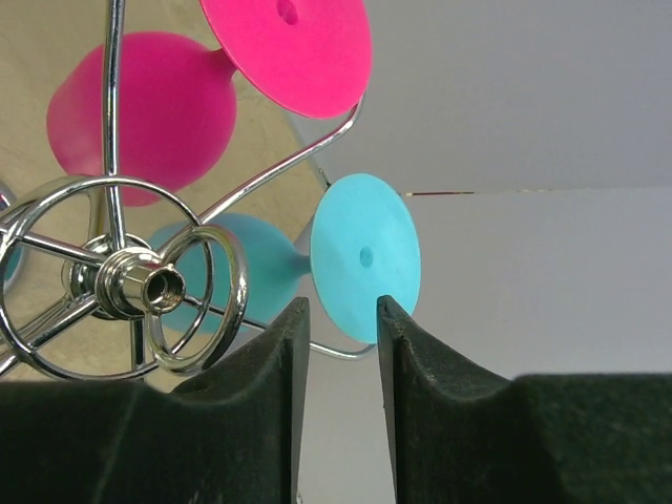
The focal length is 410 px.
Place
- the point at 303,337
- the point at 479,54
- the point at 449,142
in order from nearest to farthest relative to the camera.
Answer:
the point at 303,337, the point at 479,54, the point at 449,142

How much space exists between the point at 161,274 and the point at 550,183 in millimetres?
556

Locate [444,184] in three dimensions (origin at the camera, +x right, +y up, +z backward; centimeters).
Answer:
(15.3, 11.0, -61.9)

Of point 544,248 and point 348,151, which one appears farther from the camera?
point 348,151

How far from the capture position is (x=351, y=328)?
0.546ft

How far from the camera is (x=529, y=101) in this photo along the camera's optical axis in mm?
473

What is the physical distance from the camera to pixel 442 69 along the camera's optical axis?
1.602 feet

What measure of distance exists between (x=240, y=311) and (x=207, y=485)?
3.9 cm

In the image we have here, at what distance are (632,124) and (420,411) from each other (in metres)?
0.515

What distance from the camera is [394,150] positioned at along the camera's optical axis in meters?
0.611

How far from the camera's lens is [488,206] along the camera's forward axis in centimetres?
58.0

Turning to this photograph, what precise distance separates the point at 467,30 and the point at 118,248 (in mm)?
459

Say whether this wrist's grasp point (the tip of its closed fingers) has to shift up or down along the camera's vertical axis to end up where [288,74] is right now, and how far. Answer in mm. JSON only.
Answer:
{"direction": "up", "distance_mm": 77}

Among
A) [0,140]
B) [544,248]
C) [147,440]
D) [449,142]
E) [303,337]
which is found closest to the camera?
[147,440]

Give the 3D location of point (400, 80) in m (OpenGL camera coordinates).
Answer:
(0.073, 0.225, -0.521)

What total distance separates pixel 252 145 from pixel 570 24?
1.287ft

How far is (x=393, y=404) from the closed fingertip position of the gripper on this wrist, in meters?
0.055

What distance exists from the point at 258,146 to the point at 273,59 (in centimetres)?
46.0

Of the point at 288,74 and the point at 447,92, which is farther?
the point at 447,92

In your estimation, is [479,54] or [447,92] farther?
[447,92]

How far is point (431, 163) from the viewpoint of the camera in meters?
0.600

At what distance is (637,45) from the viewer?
39.0cm

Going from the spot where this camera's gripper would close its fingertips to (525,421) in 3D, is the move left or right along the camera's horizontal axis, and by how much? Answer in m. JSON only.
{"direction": "right", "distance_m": 0.017}

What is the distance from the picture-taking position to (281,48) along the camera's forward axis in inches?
5.34

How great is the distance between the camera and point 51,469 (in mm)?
30

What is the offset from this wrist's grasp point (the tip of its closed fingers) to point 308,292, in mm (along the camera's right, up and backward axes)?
(-49, -34, -442)

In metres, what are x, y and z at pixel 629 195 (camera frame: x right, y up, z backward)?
(0.347, 0.075, -0.494)
